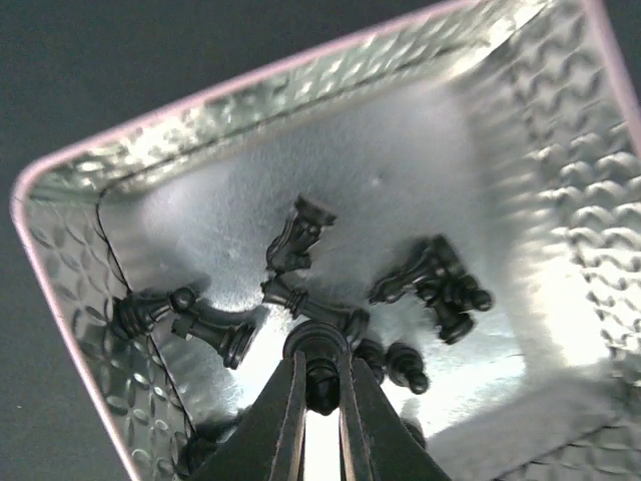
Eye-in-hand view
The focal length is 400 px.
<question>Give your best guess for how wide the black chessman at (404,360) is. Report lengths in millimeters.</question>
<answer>14 millimeters.</answer>
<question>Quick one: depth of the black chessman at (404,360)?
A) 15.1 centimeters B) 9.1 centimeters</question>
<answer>A</answer>
